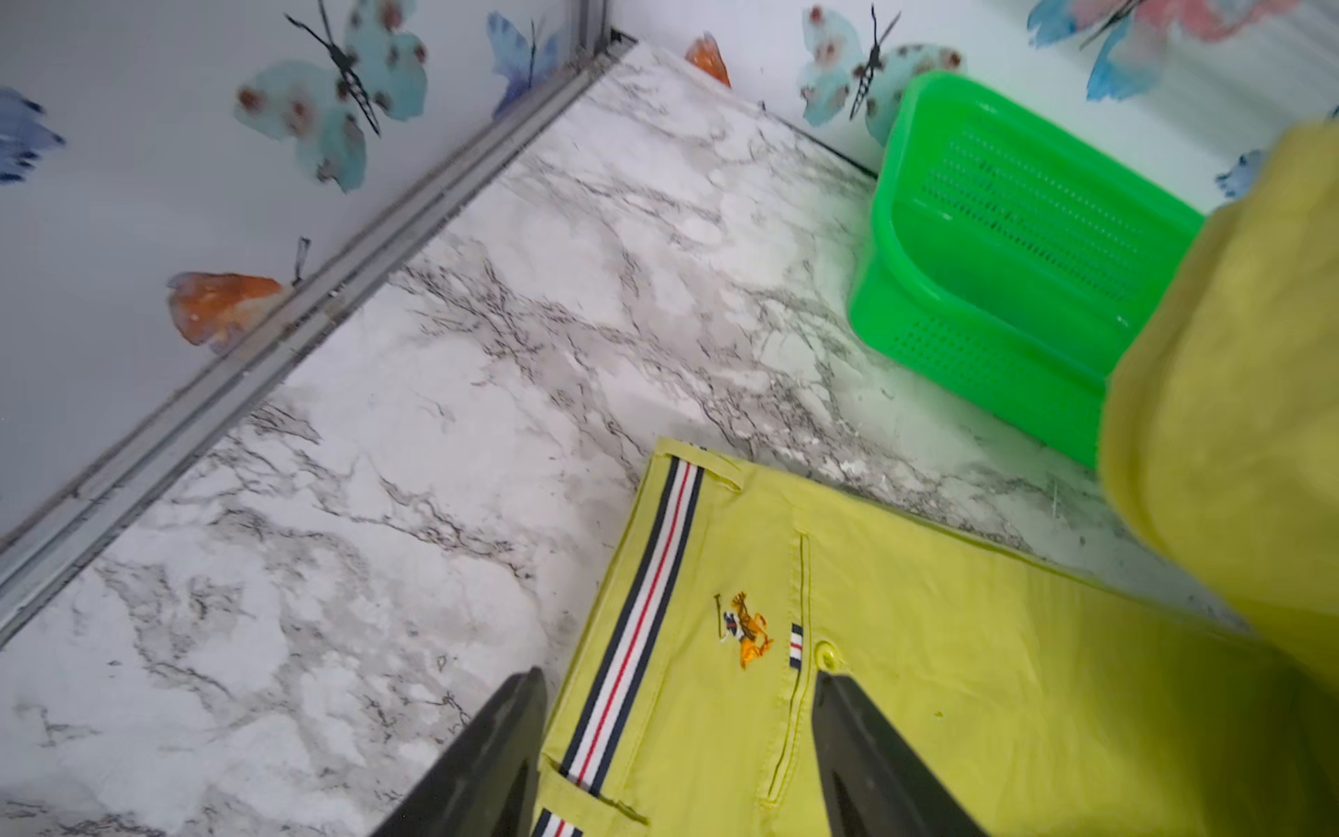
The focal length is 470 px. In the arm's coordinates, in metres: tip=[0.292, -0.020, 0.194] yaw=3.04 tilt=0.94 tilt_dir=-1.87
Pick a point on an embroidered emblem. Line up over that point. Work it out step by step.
Embroidered emblem: pixel (746, 626)
Where the gripper would land: (601, 677)
Gap right in the picture ≈ 0.069 m
Gap up in the picture ≈ 0.021 m
Picture right, in the arm's axes = (cos(yaw), sin(yaw)) = (cos(3.04), sin(3.04)) = (-0.995, 0.101)
Picture up, in the arm's axes = (-sin(yaw), cos(yaw)) = (-0.101, -0.995)
Move = gap right × picture right + gap up × picture up = 0.069 × (-0.995, 0.101) + 0.021 × (-0.101, -0.995) = (-0.071, -0.014) m
Goal = tip + move = (0.292, -0.020) + (-0.071, -0.014) = (0.221, -0.034) m
Distance to move = √((-0.071)² + (-0.014)²) = 0.072 m
Lined up already (within 0.02 m)? 0.072 ≥ 0.02, so no
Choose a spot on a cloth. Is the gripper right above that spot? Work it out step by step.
Cloth: pixel (1090, 716)
Where the gripper would land: (601, 677)
Gap right in the picture ≈ 0.318 m
Gap up in the picture ≈ -0.025 m
Picture right, in the arm's axes = (cos(yaw), sin(yaw)) = (cos(3.04), sin(3.04)) = (-0.995, 0.101)
Picture up, in the arm's axes = (-sin(yaw), cos(yaw)) = (-0.101, -0.995)
Move = gap right × picture right + gap up × picture up = 0.318 × (-0.995, 0.101) + (-0.025) × (-0.101, -0.995) = (-0.314, 0.057) m
Goal = tip + move = (0.292, -0.020) + (-0.314, 0.057) = (-0.022, 0.037) m
Distance to move = √((-0.314)² + 0.057²) = 0.319 m
Lined up (within 0.02 m)? 0.319 ≥ 0.02, so no
